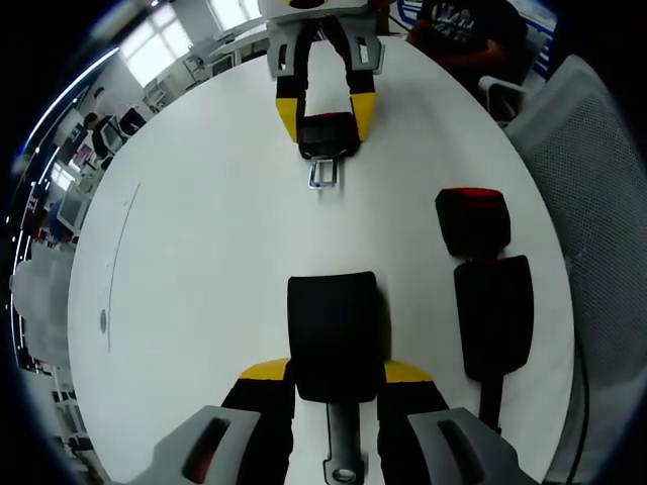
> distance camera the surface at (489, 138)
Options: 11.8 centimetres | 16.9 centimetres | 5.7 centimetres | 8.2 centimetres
16.9 centimetres
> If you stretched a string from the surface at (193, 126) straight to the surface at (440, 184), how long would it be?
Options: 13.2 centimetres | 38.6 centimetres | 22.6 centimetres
38.6 centimetres
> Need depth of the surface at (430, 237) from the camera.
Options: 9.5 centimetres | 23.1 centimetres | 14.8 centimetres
14.8 centimetres
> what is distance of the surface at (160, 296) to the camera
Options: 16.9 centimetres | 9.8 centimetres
16.9 centimetres
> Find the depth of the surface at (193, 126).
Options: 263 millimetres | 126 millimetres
263 millimetres
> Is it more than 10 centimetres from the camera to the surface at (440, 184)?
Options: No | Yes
Yes
